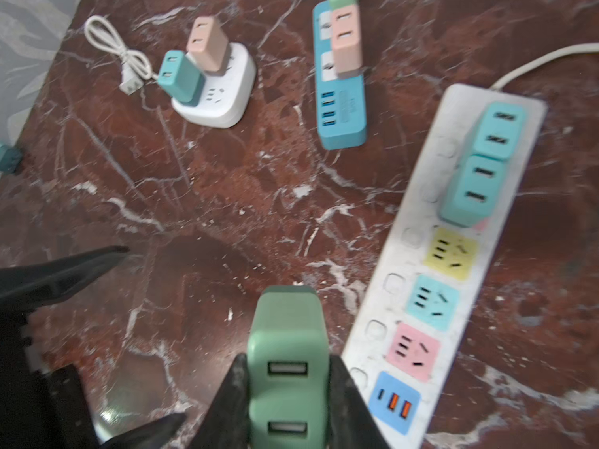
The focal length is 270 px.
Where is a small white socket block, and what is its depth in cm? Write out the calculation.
Position in the image: (219, 110)
Edge pixels: (192, 122), (254, 62)
Span in the image = √((254 - 192)² + (122 - 62)²) = 86 px
Physical span ≈ 10.8 cm
Depth = focal length × physical span / span in the image = 270 × 10.8 / 86 = 33.9 cm
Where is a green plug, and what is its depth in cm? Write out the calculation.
Position in the image: (288, 344)
Edge pixels: (248, 367), (329, 367)
Span in the image = 329 - 248 = 81 px
Physical span ≈ 2.5 cm
Depth = focal length × physical span / span in the image = 270 × 2.5 / 81 = 8.3 cm
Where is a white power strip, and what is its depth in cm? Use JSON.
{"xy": [372, 344], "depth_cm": 23.5}
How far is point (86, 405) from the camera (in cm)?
16.7
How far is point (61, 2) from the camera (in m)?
0.552
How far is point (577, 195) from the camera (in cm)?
23.6
